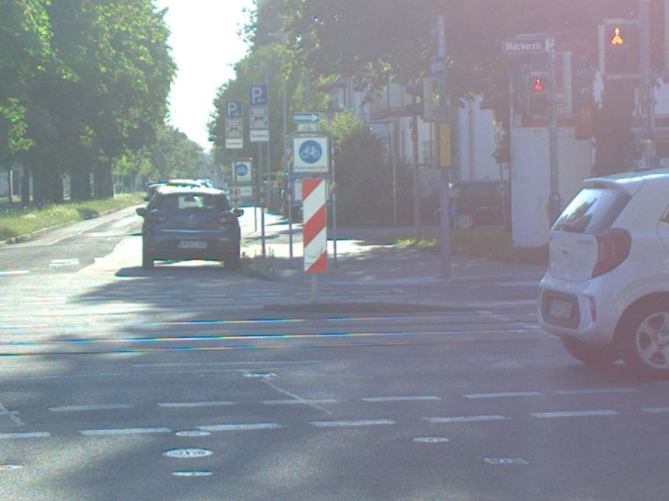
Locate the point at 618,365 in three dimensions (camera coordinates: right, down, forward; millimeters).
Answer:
(1959, 784, 18821)

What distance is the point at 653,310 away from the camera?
18.8 m

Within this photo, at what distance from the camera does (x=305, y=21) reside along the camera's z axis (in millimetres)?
61229

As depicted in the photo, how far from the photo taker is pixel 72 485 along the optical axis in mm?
13700

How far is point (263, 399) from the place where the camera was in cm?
1791

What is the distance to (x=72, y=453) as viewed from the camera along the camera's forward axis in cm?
1497

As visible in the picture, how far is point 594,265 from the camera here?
18816mm

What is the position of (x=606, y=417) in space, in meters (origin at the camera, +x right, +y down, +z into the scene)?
(1.66, 1.01, 16.64)

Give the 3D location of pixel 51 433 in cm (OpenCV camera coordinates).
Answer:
(-168, 108, 1606)

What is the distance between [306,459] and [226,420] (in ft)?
6.64

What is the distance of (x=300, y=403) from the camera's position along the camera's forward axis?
696 inches

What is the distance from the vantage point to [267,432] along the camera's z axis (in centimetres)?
1603

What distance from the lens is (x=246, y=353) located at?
71.0ft
